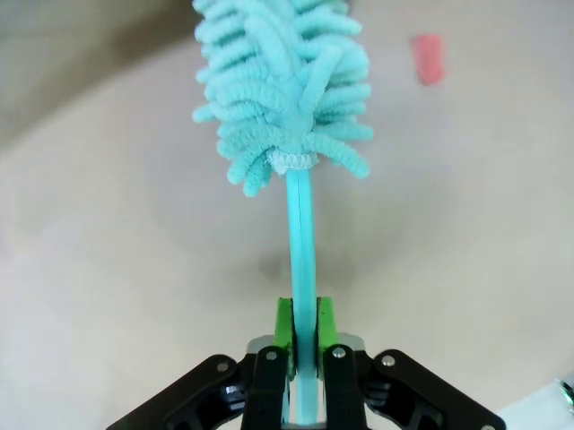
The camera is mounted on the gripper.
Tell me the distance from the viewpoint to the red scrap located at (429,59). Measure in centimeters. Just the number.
18.5
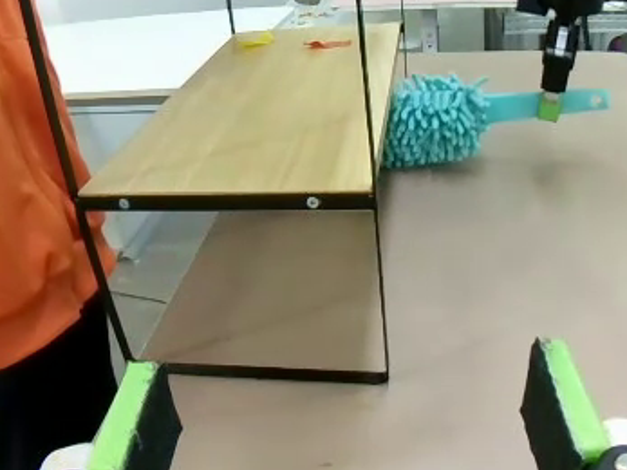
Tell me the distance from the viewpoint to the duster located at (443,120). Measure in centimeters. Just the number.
70.9
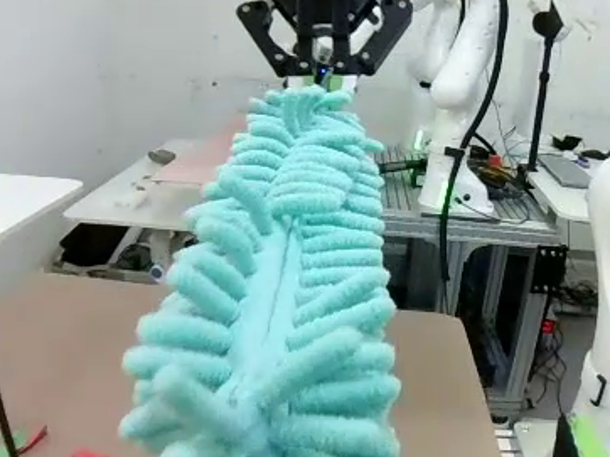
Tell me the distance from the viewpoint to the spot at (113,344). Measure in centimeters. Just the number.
64.6
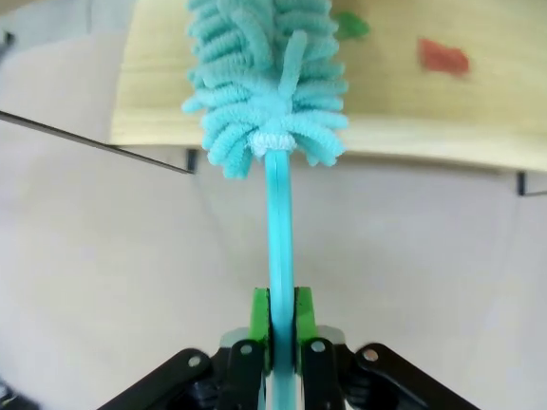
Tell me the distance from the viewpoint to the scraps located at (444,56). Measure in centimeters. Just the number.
19.6
